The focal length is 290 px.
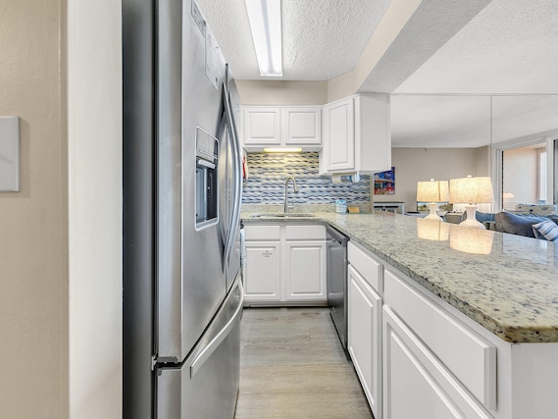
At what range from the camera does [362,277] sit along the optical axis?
151 cm

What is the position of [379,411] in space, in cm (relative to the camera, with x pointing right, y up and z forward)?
(43, -86, 120)

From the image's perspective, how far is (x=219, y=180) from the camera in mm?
1059

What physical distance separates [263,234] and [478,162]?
8.59 metres

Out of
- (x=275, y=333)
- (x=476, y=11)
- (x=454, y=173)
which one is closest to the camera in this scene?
(x=476, y=11)

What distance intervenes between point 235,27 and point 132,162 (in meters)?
2.13

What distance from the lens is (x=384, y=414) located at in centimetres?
113

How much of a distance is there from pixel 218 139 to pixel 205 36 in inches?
12.6

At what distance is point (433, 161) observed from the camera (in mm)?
8727

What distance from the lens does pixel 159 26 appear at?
2.33 ft

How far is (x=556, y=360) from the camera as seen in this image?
1.57ft

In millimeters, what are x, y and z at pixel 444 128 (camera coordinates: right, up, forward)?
(3519, 1725, 5956)

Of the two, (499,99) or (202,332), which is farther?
(499,99)

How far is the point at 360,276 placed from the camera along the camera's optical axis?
1.55 metres

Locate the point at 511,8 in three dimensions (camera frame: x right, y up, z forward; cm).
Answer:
(169, 146, 203)

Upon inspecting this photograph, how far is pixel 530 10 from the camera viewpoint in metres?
2.04

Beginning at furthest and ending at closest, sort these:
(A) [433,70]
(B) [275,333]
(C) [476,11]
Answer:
(A) [433,70] > (B) [275,333] > (C) [476,11]

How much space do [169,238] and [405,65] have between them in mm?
2331

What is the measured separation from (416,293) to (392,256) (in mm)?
178

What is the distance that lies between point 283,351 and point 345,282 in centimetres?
70

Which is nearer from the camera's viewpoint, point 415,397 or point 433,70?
point 415,397

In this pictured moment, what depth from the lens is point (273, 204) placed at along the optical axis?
141 inches

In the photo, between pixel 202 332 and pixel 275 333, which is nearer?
pixel 202 332
